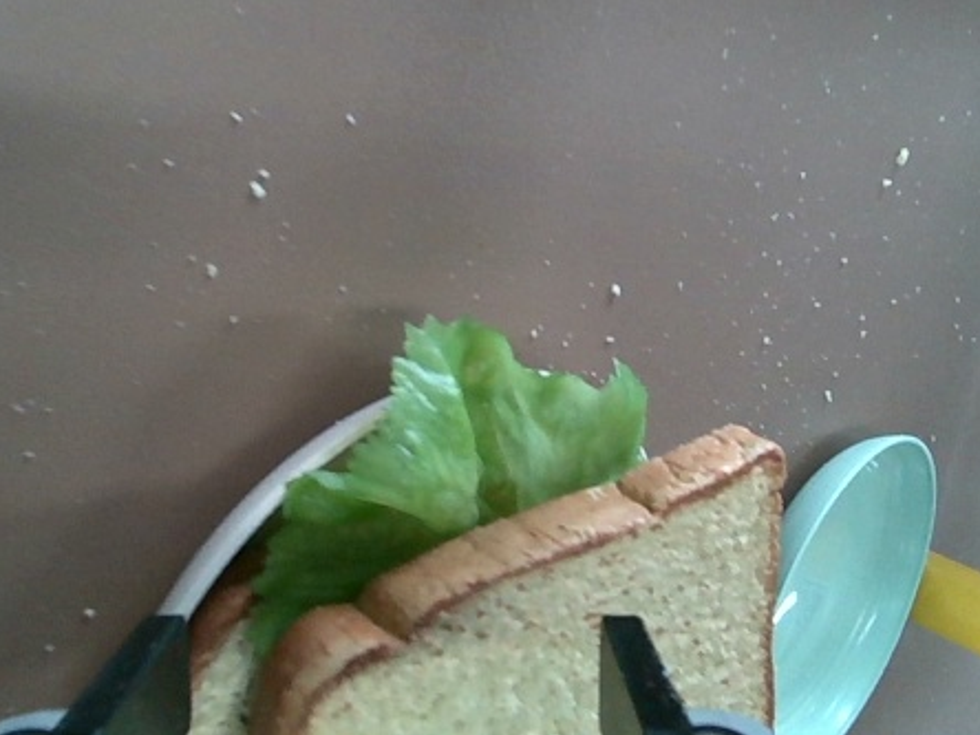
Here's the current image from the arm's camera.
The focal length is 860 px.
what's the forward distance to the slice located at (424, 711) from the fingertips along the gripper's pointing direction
about 2.8 centimetres

